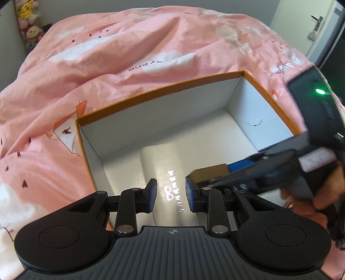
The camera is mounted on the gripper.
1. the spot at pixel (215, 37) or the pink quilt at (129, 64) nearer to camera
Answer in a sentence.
The spot at pixel (215, 37) and the pink quilt at (129, 64) differ in depth, and the closer of them is the pink quilt at (129, 64).
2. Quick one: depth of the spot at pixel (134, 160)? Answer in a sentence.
As far as I can tell, the spot at pixel (134, 160) is 0.259 metres from the camera.
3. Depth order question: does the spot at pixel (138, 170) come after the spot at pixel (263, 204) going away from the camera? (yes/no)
Yes.
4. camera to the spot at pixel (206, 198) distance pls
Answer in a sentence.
The spot at pixel (206, 198) lies at roughly 0.102 metres from the camera.
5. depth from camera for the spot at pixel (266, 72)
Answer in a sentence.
The spot at pixel (266, 72) appears at a camera distance of 0.456 metres.
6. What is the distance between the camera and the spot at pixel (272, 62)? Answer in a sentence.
The estimated depth of the spot at pixel (272, 62) from the camera is 0.510 metres.
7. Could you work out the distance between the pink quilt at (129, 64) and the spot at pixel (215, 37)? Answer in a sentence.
The pink quilt at (129, 64) and the spot at pixel (215, 37) sit about 0.282 metres from each other.
